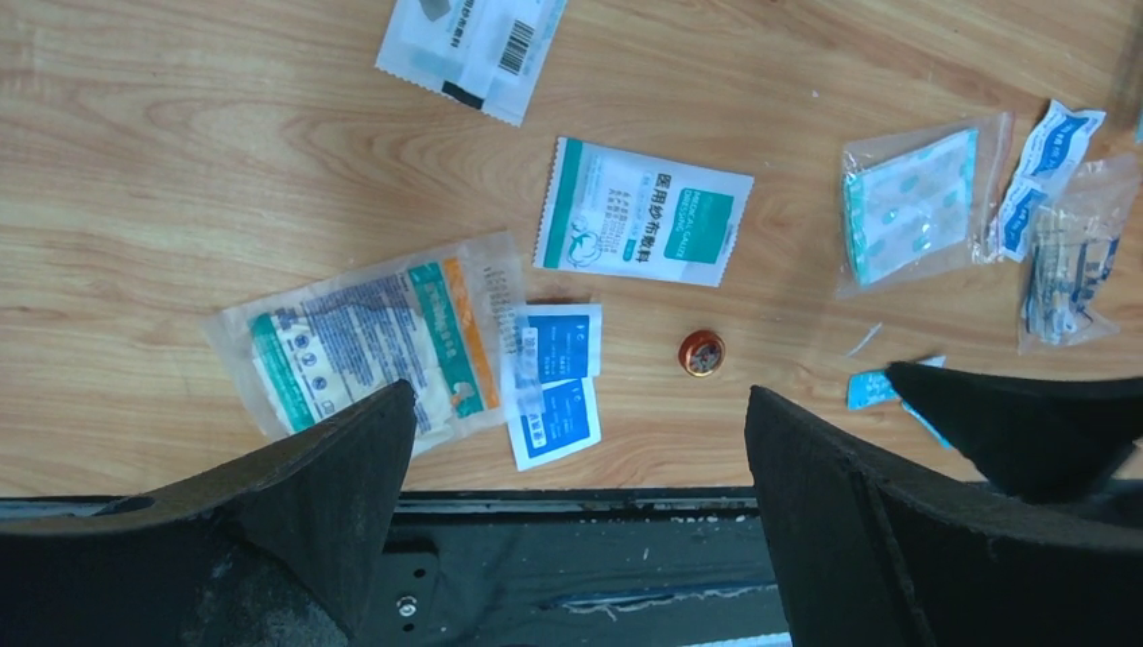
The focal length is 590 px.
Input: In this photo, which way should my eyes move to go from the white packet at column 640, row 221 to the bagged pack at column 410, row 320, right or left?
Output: Left
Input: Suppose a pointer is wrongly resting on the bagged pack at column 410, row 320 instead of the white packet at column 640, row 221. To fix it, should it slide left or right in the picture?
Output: Right
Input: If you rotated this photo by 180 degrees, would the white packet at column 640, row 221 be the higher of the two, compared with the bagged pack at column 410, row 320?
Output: No
